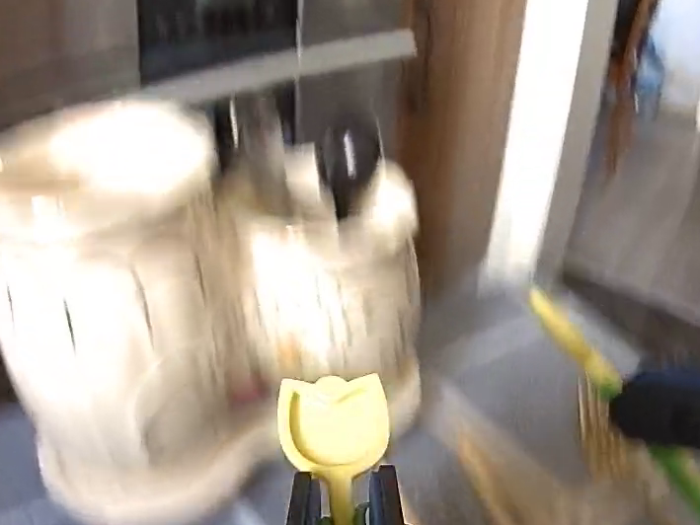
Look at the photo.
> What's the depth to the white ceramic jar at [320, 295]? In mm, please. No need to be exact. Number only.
220
